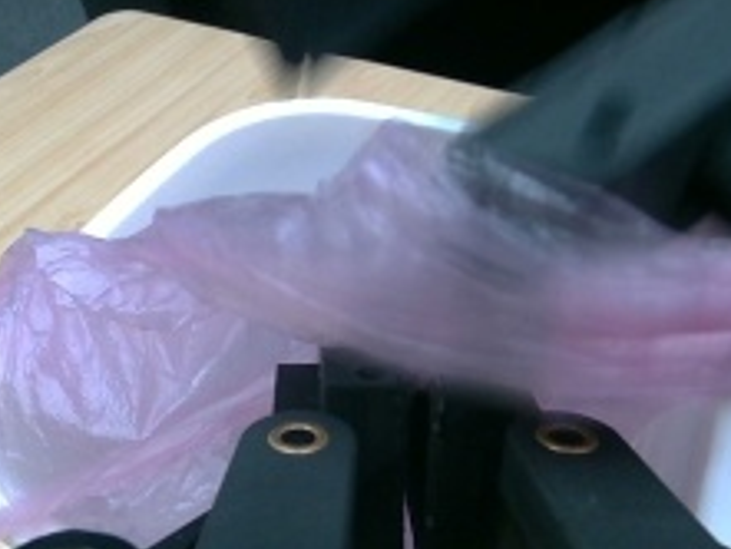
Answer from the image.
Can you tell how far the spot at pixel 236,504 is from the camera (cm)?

6.4

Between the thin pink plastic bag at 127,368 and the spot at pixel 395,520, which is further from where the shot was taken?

thin pink plastic bag at 127,368

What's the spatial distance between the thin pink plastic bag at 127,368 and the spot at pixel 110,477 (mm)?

18

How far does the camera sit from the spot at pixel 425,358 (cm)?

8.6

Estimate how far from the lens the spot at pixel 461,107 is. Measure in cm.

48.1

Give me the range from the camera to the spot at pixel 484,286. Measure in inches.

3.2

